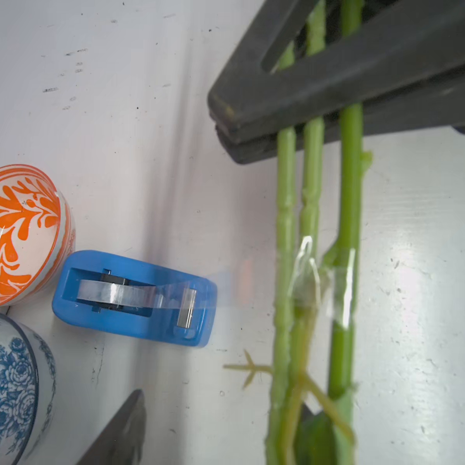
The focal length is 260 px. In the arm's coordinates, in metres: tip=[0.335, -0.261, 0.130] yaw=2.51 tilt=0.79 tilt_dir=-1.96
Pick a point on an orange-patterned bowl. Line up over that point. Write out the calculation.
Orange-patterned bowl: at (5, 238)
Where the gripper would land: (239, 363)
Offset right in the picture ≈ -0.213 m
Offset up in the picture ≈ 0.102 m
Picture right, in the arm's axes = (cos(yaw), sin(yaw)) = (cos(2.51), sin(2.51)) = (-0.807, 0.590)
Picture up, in the arm's axes = (-sin(yaw), cos(yaw)) = (-0.590, -0.807)
Move = offset right × picture right + offset up × picture up = -0.213 × (-0.807, 0.590) + 0.102 × (-0.590, -0.807) = (0.112, -0.208) m
New position = tip + move = (0.335, -0.261) + (0.112, -0.208) = (0.447, -0.469) m
Length of the move = √(0.112² + (-0.208)²) = 0.236 m
Already lined up (within 0.02 m)? 0.236 ≥ 0.02, so no
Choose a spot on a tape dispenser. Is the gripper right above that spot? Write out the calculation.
Tape dispenser: at (135, 297)
Where the gripper would land: (239, 363)
Offset right in the picture ≈ -0.069 m
Offset up in the picture ≈ 0.044 m
Picture right, in the arm's axes = (cos(yaw), sin(yaw)) = (cos(2.51), sin(2.51)) = (-0.807, 0.590)
Picture up, in the arm's axes = (-sin(yaw), cos(yaw)) = (-0.590, -0.807)
Move = offset right × picture right + offset up × picture up = -0.069 × (-0.807, 0.590) + 0.044 × (-0.590, -0.807) = (0.030, -0.076) m
New position = tip + move = (0.335, -0.261) + (0.030, -0.076) = (0.365, -0.337) m
Length of the move = √(0.030² + (-0.076)²) = 0.082 m
Lined up (within 0.02 m)? 0.082 ≥ 0.02, so no
